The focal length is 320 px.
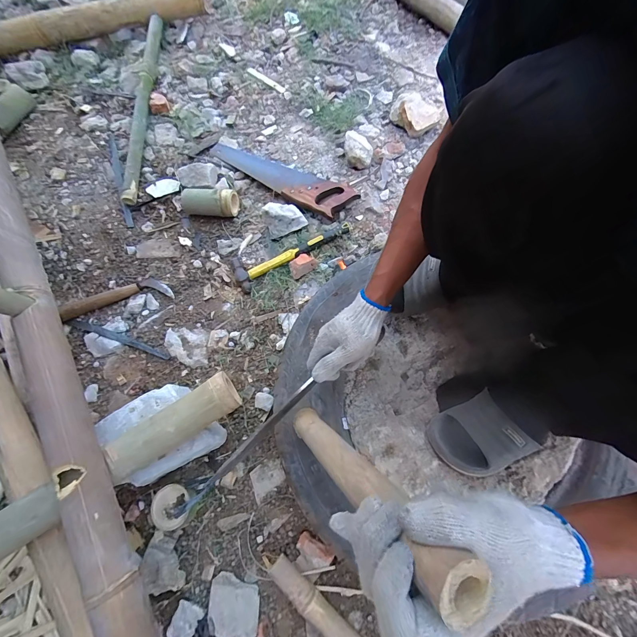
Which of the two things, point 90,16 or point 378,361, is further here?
point 90,16

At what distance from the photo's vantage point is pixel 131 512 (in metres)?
0.629

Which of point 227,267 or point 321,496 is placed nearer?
point 321,496

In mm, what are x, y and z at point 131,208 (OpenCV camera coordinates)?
(-510, -302, 863)

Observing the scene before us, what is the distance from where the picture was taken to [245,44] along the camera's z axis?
1.108m

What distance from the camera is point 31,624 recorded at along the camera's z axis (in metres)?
0.562

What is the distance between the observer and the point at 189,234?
85.1 centimetres

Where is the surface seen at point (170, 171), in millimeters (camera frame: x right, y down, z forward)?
(-425, -424, 910)

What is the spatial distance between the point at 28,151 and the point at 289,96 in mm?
802

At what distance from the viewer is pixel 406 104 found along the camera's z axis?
2.799 ft

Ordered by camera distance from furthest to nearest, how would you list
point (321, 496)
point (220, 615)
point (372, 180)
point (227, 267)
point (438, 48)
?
1. point (438, 48)
2. point (372, 180)
3. point (227, 267)
4. point (220, 615)
5. point (321, 496)

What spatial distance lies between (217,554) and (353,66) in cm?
138.5

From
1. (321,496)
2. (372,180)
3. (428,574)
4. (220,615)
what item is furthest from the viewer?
(372,180)

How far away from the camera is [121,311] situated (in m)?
0.769

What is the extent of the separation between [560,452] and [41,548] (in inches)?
33.93

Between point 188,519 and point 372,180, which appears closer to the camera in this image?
point 188,519

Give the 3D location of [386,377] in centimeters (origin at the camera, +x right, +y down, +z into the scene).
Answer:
(11.8, 10.2, 54.7)

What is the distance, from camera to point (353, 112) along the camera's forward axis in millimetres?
955

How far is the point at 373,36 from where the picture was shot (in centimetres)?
108.9

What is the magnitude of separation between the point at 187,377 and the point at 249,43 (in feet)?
3.836

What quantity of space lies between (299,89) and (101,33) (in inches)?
28.79

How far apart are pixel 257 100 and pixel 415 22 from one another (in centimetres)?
63.0

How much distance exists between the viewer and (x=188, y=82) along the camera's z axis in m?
1.035
